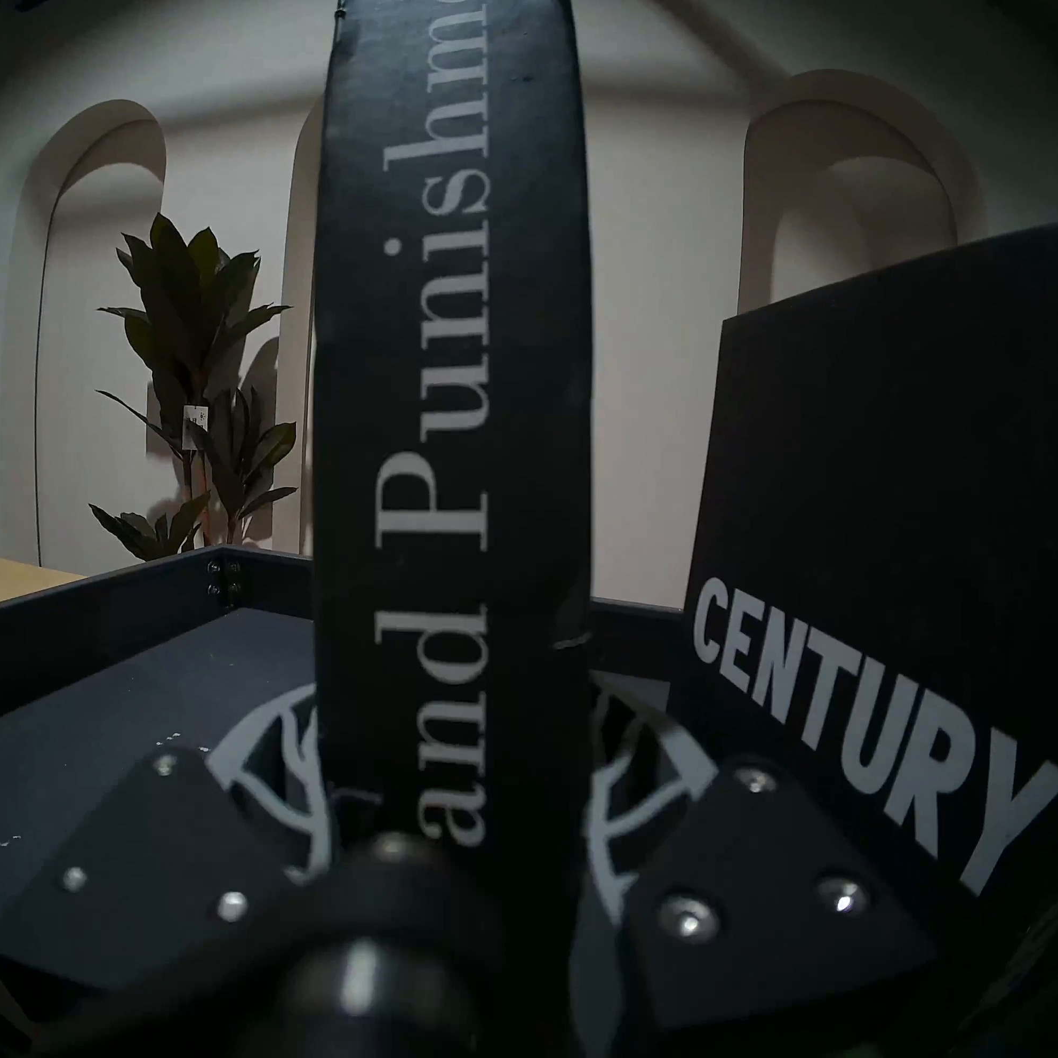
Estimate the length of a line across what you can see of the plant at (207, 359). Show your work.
Physical size ≈ 72.6 cm
Opposite edges: (117, 250), (286, 454)
Apparent size = √((286 - 117)² + (454 - 250)²) = 265 px
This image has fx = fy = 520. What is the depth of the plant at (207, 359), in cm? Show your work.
Distance from the camera = focal length × physical size / apparent size = 520 × 72.6 / 265 = 142.5 cm
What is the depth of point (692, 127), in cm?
122.2
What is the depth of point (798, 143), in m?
1.325
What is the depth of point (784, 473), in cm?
15.0
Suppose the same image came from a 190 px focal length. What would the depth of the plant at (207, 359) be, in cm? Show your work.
Distance from the camera = focal length × physical size / apparent size = 190 × 72.6 / 265 = 52.1 cm
